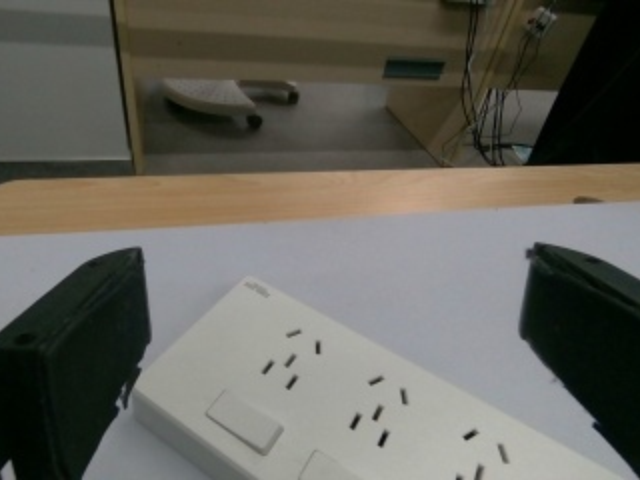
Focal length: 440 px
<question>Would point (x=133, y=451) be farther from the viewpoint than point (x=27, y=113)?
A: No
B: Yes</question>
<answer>A: No</answer>
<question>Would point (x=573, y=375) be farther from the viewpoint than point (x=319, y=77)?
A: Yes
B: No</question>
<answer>B: No</answer>
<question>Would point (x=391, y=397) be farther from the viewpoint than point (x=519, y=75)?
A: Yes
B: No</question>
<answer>B: No</answer>
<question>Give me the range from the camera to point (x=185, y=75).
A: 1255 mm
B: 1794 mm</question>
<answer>A: 1255 mm</answer>
